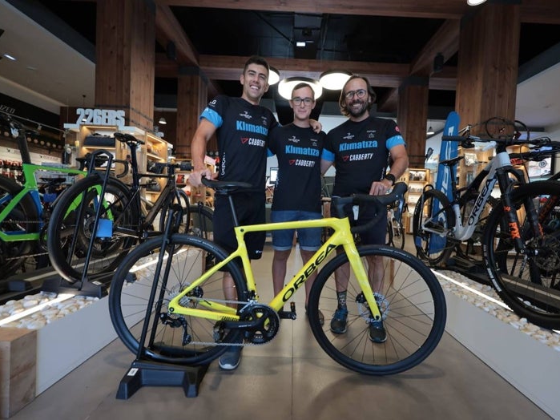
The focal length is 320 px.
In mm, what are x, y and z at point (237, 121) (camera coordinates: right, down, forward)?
(-259, -541, 1952)

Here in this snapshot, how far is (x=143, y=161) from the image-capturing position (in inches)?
193

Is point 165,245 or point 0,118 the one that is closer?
point 165,245

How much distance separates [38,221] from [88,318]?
3.32 ft

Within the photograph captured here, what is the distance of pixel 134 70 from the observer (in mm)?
4994

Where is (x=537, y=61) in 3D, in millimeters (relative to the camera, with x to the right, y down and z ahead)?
(6040, -3478, 7449)

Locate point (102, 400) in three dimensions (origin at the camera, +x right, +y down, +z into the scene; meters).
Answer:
(-0.79, 0.85, 1.42)

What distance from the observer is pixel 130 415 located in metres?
1.34

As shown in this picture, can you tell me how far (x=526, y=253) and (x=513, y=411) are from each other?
2.58 feet

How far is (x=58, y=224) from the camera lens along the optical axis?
1941 millimetres

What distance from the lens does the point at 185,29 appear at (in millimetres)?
7388

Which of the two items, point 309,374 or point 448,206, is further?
point 448,206

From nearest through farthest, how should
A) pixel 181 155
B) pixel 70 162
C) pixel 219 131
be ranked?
1. pixel 219 131
2. pixel 70 162
3. pixel 181 155

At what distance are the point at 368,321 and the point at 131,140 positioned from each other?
82.7 inches

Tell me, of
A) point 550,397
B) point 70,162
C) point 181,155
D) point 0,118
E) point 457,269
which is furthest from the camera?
point 181,155

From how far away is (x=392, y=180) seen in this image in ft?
6.26

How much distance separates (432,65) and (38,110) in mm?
12137

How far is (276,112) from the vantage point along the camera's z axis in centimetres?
1135

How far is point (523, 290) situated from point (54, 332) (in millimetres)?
2550

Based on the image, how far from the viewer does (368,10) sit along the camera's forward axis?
18.1ft

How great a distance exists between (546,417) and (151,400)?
1736 millimetres

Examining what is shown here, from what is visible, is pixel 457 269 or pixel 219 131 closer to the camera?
pixel 219 131

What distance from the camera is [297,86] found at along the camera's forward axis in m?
2.15
